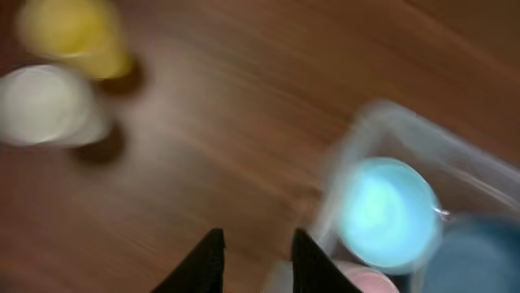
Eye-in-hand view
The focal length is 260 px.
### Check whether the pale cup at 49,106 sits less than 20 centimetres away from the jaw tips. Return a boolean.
false

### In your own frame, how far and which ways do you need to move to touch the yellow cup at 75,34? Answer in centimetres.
left: 20.3 centimetres, up: 5.7 centimetres and forward: 24.0 centimetres

